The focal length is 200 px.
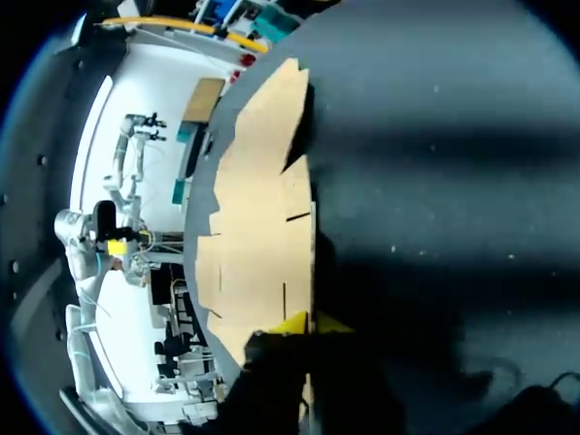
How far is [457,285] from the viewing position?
0.06 m

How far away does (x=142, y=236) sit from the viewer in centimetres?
37.1

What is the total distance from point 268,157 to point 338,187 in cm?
10.0

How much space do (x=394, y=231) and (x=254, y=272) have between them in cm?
14.8

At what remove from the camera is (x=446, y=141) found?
2.96 inches

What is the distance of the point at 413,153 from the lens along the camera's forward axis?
91mm

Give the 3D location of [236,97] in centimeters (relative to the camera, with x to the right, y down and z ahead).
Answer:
(-14.1, -30.5, 44.0)

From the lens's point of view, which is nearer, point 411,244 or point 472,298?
point 472,298

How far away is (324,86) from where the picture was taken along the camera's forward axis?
0.16 metres

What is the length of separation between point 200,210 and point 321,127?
1.438ft

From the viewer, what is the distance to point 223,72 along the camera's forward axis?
106.79 inches

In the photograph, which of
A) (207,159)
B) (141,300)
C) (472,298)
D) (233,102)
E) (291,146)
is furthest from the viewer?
(141,300)

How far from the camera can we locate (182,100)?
248.4cm

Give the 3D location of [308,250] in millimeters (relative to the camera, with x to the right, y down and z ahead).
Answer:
(13, 23, 137)

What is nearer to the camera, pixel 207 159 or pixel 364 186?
pixel 364 186

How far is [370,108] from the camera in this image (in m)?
0.12

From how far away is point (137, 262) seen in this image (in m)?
1.44

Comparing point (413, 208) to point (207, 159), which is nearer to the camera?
point (413, 208)

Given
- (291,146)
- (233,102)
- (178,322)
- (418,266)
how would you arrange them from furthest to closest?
(178,322) > (233,102) > (291,146) > (418,266)

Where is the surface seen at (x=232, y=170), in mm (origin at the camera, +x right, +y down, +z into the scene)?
(-86, -71, 291)

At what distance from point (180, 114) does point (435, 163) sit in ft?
11.26

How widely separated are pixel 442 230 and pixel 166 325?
402.2 centimetres

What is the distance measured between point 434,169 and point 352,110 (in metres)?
0.08
